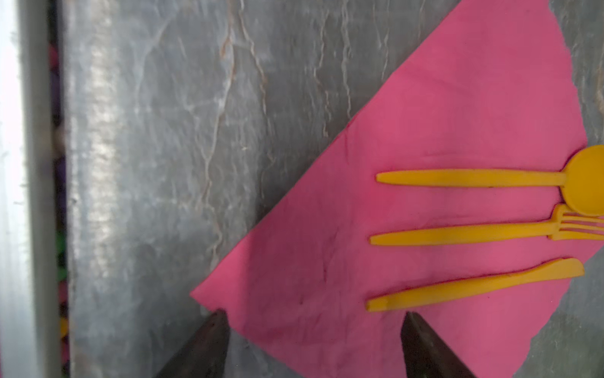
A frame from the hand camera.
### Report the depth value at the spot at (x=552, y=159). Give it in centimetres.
14.2 cm from the camera.

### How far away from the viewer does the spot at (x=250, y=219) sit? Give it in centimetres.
Approximately 9.4 cm.

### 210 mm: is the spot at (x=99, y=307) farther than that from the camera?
no

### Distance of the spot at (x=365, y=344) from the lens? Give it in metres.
It's 0.122 m away.

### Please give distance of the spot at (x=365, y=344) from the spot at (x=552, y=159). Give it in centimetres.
Roughly 14.6 cm.

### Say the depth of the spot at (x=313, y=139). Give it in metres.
Estimated at 0.096 m.

